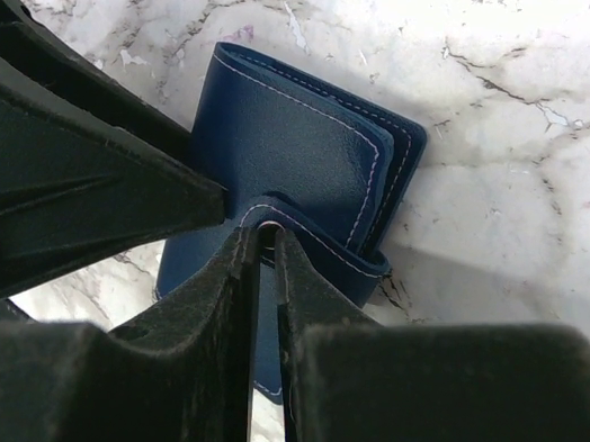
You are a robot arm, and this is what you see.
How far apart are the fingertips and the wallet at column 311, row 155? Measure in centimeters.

About 2.9 cm straight-line.

